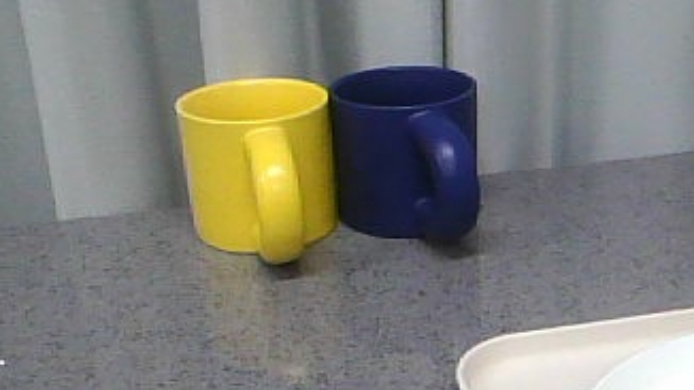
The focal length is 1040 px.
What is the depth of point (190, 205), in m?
0.685
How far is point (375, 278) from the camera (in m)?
0.577
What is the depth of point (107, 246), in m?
0.632
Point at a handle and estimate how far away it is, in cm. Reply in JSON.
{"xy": [448, 214], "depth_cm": 58.0}
